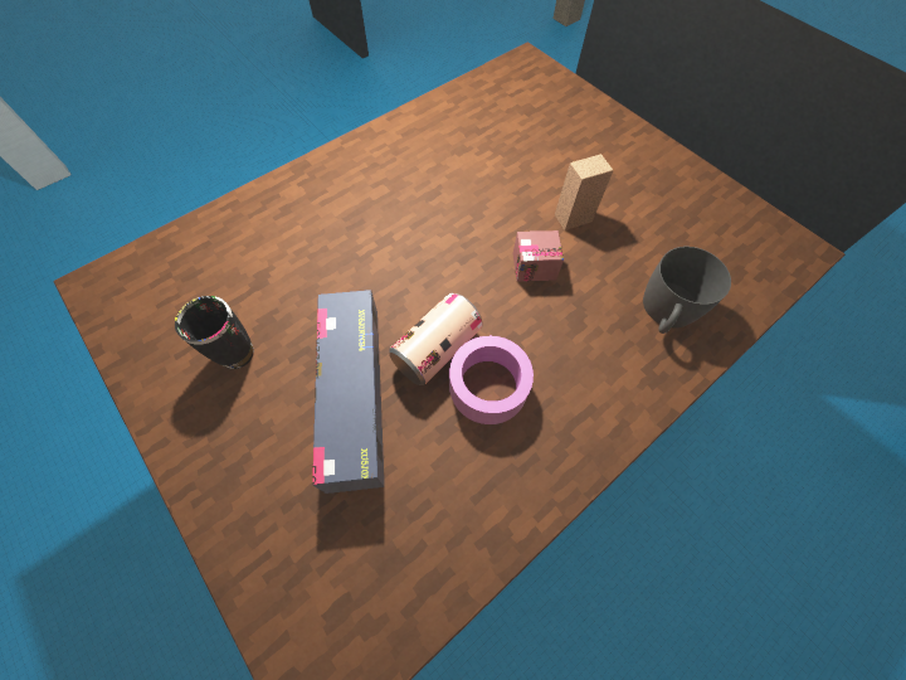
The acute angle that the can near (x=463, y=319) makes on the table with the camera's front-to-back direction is 41 deg.
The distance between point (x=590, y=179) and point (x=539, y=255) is 13.2 cm.
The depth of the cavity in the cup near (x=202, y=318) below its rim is 9.3 cm.
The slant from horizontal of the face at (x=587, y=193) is 90 deg.
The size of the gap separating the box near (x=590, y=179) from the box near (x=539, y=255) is 5.1 cm.
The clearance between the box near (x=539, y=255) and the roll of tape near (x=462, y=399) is 12.6 cm.
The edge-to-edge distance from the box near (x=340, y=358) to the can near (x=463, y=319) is 1.7 cm.
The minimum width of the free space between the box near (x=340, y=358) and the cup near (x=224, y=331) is 9.5 cm.
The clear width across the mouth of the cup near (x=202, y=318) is 5.9 cm.
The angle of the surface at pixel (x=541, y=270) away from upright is 0 deg.
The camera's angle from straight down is 27 deg.
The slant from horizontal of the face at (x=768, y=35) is 90 deg.
